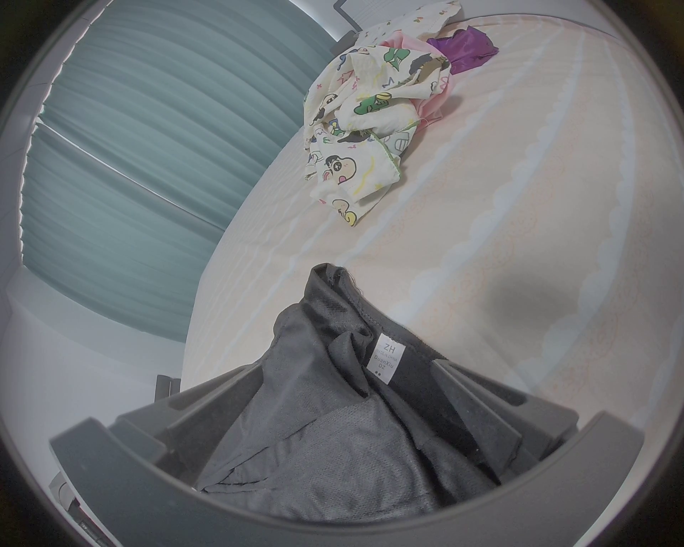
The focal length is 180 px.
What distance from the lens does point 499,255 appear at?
3.49 inches

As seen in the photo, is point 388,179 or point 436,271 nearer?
point 436,271

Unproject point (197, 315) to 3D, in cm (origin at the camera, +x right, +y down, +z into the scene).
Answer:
(-66.2, 19.2, 70.0)

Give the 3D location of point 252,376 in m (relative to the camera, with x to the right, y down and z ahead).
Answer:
(-0.044, 0.051, 0.078)

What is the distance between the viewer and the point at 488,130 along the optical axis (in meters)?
0.12

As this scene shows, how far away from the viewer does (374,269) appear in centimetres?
14.8

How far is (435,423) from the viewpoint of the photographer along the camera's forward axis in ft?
0.24

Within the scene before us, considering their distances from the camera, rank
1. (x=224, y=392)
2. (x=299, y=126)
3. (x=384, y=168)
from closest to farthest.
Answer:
(x=224, y=392)
(x=384, y=168)
(x=299, y=126)

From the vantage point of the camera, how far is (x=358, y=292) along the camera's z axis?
0.15m

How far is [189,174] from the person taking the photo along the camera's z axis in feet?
3.30

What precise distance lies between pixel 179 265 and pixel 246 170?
1.07m

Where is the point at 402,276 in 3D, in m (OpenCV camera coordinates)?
(0.044, 0.002, 0.129)

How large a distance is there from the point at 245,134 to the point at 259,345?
147.2cm

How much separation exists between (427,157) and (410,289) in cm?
13.6

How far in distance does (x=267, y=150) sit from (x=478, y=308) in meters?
1.57

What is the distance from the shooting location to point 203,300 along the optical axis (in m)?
0.70

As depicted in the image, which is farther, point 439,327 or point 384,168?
point 384,168

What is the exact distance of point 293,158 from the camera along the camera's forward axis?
1.799 ft

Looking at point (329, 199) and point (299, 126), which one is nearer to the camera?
point (329, 199)

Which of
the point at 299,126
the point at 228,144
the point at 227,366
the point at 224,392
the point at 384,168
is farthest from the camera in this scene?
the point at 299,126

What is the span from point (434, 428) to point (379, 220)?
161 millimetres

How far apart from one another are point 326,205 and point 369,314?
0.565 feet

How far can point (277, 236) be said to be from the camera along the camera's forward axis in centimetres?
32.0
